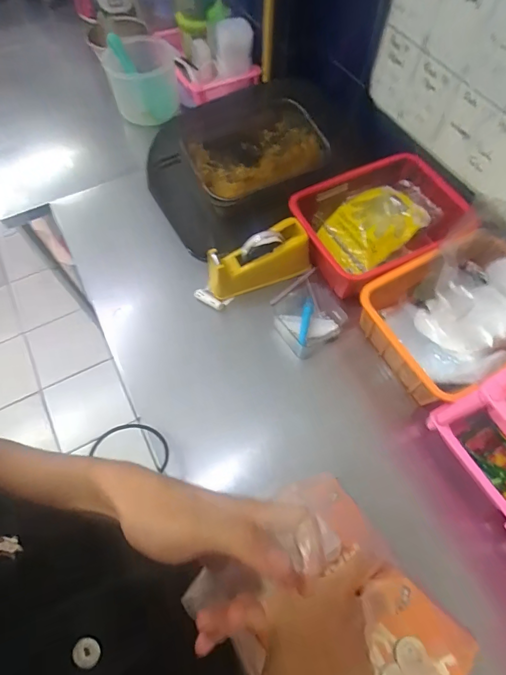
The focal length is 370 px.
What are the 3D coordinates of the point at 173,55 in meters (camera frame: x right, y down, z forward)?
(-0.216, -0.764, 1.006)

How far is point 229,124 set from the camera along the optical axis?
0.870m

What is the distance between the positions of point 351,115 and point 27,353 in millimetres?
1691

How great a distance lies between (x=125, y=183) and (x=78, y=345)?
3.811ft

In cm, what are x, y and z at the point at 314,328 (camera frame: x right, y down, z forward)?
(11.8, -1.8, 71.7)

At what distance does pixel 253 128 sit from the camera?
0.880 meters

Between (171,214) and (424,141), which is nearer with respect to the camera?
(424,141)

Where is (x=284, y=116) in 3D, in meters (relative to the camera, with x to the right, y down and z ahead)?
(0.074, -0.519, 0.872)

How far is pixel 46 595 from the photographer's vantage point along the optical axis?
0.660 ft

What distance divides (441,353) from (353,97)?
642 millimetres

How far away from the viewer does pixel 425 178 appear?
77.3 centimetres

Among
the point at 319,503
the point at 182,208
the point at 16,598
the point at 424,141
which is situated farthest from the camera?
the point at 182,208

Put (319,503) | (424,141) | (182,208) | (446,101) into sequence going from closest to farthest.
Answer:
1. (319,503)
2. (446,101)
3. (424,141)
4. (182,208)

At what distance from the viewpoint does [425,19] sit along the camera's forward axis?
63.9 centimetres

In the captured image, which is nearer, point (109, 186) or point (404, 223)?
point (404, 223)

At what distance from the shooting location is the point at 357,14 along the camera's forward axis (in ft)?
3.187

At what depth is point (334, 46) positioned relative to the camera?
1046 mm

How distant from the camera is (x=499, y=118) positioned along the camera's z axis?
58.7cm

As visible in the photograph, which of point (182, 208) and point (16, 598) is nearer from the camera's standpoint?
point (16, 598)

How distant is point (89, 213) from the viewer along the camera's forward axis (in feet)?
3.182

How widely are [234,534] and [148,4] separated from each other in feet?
4.682

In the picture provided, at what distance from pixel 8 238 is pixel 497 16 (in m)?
2.266

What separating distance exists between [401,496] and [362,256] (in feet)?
1.848
